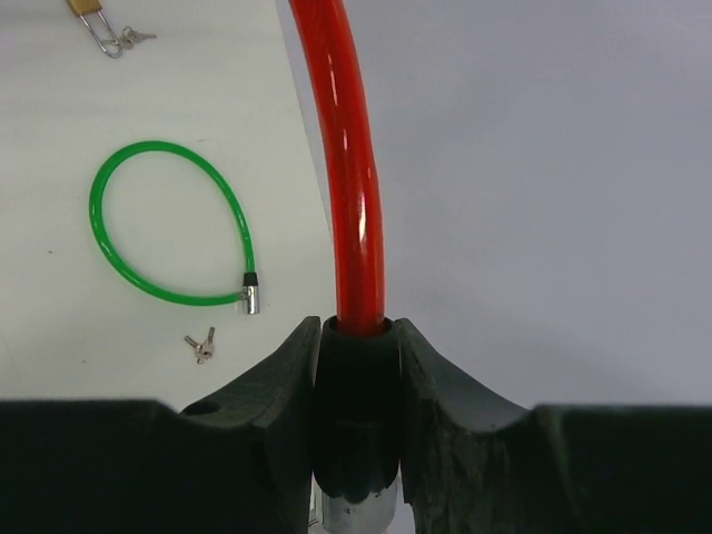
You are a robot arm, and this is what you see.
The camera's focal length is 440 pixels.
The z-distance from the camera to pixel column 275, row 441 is 63 millimeters.
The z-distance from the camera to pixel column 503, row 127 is 506 millimeters.
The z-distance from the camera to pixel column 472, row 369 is 641 millimeters.
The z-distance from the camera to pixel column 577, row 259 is 497 millimeters.
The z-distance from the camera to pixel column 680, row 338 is 453 millimeters.
